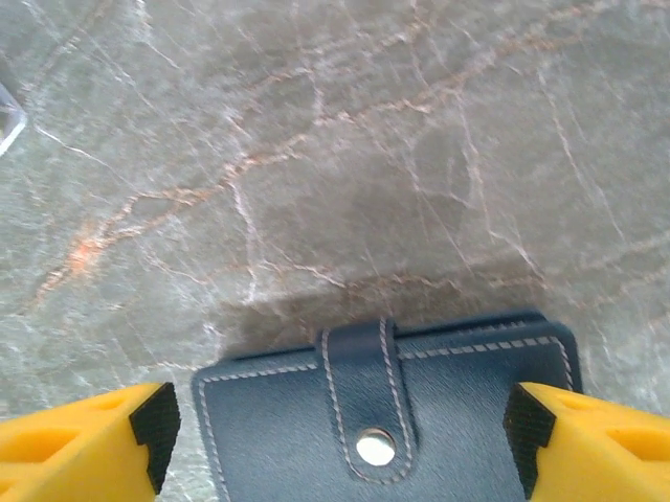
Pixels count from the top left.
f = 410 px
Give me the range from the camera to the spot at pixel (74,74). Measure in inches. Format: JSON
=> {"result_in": 5.2}
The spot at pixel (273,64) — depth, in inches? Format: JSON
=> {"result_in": 4.7}
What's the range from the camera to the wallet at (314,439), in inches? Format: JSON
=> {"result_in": 4.5}
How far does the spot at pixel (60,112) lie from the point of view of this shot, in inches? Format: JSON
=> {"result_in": 5.3}
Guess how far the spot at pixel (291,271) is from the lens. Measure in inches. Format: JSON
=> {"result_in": 5.0}
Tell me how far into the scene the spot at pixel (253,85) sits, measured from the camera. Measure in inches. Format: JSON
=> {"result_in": 4.8}
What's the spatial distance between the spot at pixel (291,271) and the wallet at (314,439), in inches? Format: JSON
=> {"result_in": 1.9}
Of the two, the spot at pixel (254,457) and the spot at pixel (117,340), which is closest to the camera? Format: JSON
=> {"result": "spot at pixel (254,457)"}
